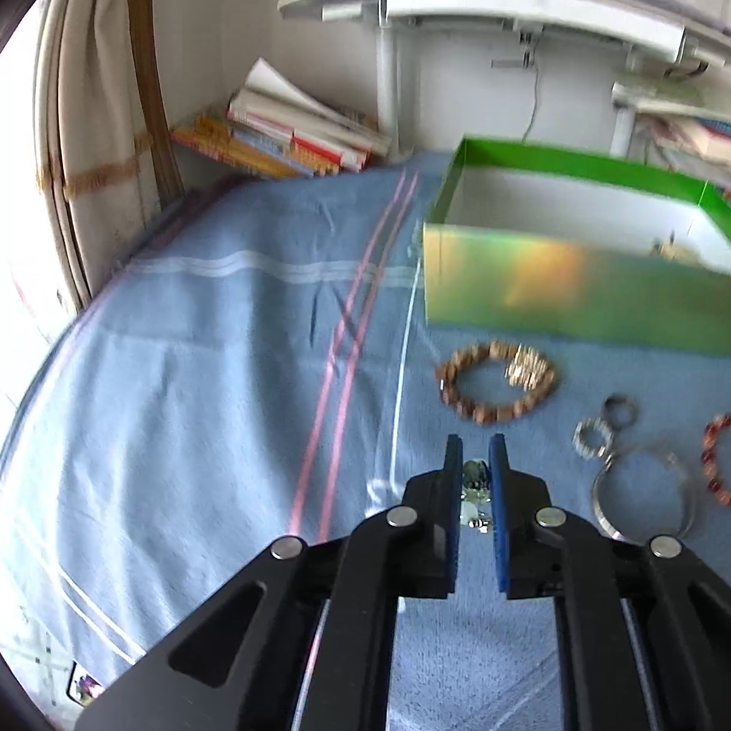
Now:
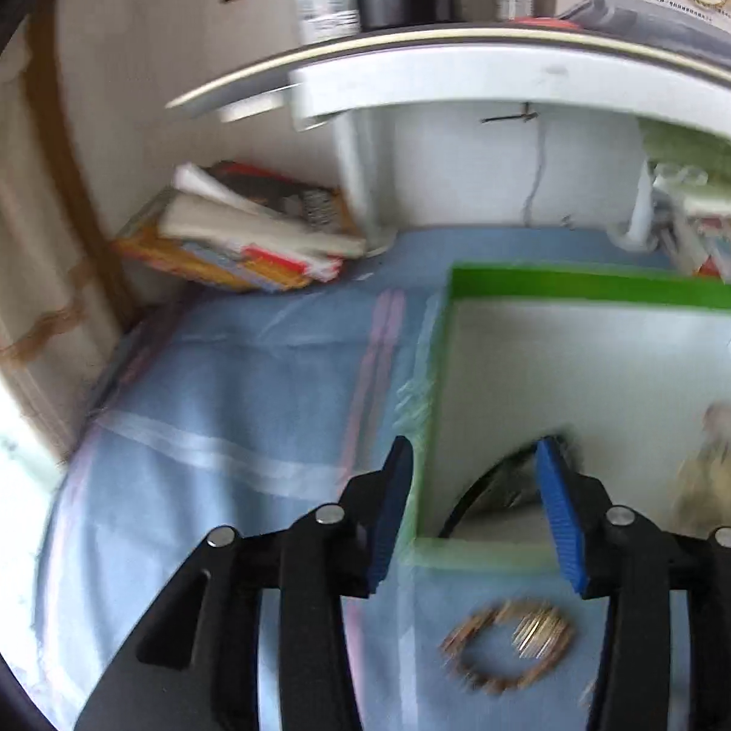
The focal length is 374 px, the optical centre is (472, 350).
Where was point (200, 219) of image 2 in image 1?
[260, 109]
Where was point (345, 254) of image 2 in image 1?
[373, 149]
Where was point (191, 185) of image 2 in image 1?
[262, 79]
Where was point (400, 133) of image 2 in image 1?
[424, 70]
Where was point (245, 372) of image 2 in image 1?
[280, 219]
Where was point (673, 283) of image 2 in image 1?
[633, 166]
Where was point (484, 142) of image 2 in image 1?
[492, 83]
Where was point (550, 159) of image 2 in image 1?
[545, 102]
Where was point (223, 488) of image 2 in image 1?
[251, 280]
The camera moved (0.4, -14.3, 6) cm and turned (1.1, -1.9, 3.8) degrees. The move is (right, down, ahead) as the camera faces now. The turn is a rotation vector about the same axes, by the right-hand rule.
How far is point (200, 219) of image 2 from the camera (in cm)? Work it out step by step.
In image 1: (260, 109)
Lens distortion: too large to triangulate
Estimated depth ≈ 27.1 cm
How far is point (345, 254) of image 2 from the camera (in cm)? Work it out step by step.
In image 1: (373, 149)
Lens distortion: too large to triangulate
Estimated depth ≈ 37.2 cm
